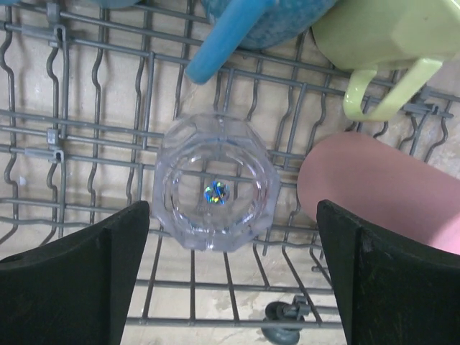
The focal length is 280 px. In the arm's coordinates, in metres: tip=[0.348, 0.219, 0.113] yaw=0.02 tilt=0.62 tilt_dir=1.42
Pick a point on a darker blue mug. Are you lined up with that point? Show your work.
Darker blue mug: pixel (249, 24)
Going straight down, the gripper lands at: (232, 206)
Error right in the picture: about 0.010 m
Error up in the picture: about 0.089 m
Picture right, in the arm's axes = (cos(yaw), sin(yaw)) = (cos(0.02), sin(0.02)) = (1.000, 0.020)
Picture up, in the arm's axes = (-sin(yaw), cos(yaw)) = (-0.020, 1.000)
Move = error right * picture right + error up * picture up = 0.010 * (1.000, 0.020) + 0.089 * (-0.020, 1.000) = (0.008, 0.089) m
Goal = tip + move = (0.348, 0.219) + (0.008, 0.089) = (0.356, 0.308) m
Distance to move = sqrt(0.008^2 + 0.089^2) = 0.089 m
Lined up (within 0.02 m)? 0.089 >= 0.02, so no
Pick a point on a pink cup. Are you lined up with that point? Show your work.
Pink cup: pixel (377, 182)
Going straight down, the gripper lands at: (232, 206)
Error right in the picture: about 0.086 m
Error up in the picture: about 0.008 m
Picture right, in the arm's axes = (cos(yaw), sin(yaw)) = (cos(0.02), sin(0.02)) = (1.000, 0.020)
Picture up, in the arm's axes = (-sin(yaw), cos(yaw)) = (-0.020, 1.000)
Move = error right * picture right + error up * picture up = 0.086 * (1.000, 0.020) + 0.008 * (-0.020, 1.000) = (0.086, 0.010) m
Goal = tip + move = (0.348, 0.219) + (0.086, 0.010) = (0.434, 0.229) m
Distance to move = sqrt(0.086^2 + 0.010^2) = 0.087 m
Lined up (within 0.02 m)? 0.087 >= 0.02, so no
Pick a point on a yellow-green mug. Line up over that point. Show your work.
Yellow-green mug: pixel (366, 36)
Going straight down, the gripper lands at: (232, 206)
Error right in the picture: about 0.081 m
Error up in the picture: about 0.089 m
Picture right, in the arm's axes = (cos(yaw), sin(yaw)) = (cos(0.02), sin(0.02)) = (1.000, 0.020)
Picture up, in the arm's axes = (-sin(yaw), cos(yaw)) = (-0.020, 1.000)
Move = error right * picture right + error up * picture up = 0.081 * (1.000, 0.020) + 0.089 * (-0.020, 1.000) = (0.079, 0.091) m
Goal = tip + move = (0.348, 0.219) + (0.079, 0.091) = (0.427, 0.310) m
Distance to move = sqrt(0.079^2 + 0.091^2) = 0.121 m
Lined up to begin with (within 0.02 m)? 0.121 >= 0.02, so no
